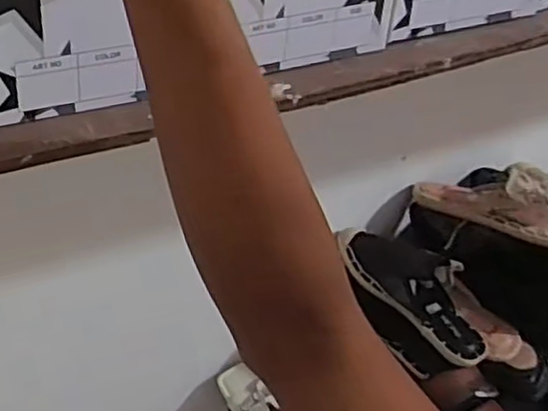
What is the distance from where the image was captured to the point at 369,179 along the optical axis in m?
1.304

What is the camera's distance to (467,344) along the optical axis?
99.1 centimetres

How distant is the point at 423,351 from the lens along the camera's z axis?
999 millimetres

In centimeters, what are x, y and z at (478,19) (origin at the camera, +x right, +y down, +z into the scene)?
(15.1, -14.3, 56.7)

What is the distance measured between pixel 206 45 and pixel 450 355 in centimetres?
78.1

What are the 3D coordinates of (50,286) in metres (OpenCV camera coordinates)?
(-0.540, 0.198, 1.565)

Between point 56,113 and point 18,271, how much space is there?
126.1 centimetres

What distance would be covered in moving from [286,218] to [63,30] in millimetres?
166

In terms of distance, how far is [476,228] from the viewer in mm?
1061

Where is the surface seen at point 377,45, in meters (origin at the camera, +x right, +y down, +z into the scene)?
(0.070, -0.115, 0.514)

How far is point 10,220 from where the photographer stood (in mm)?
1535

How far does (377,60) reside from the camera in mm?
503

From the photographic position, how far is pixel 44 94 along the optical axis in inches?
15.03

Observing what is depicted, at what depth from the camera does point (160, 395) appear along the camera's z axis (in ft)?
5.202

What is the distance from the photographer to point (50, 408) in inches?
61.22

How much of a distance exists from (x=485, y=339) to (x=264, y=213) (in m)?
0.760
